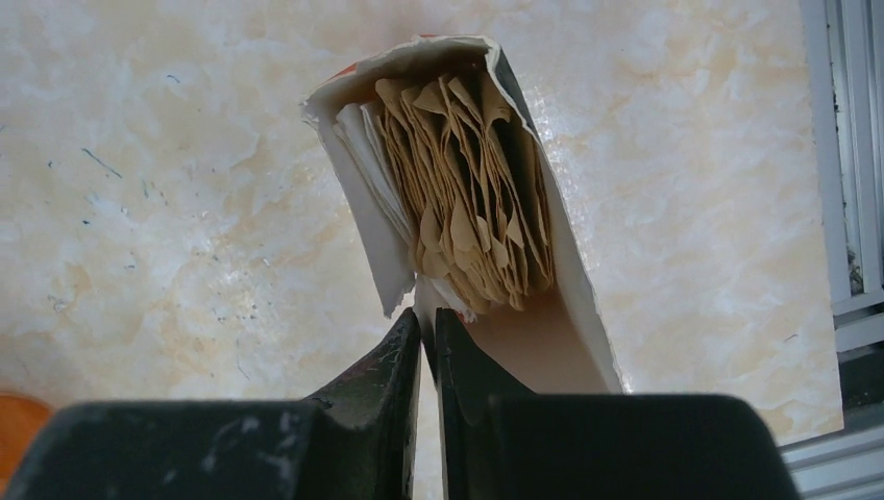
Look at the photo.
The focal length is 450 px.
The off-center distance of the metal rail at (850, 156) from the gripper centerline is 10.0 inches right.
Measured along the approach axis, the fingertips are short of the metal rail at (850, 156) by 5.5 inches.
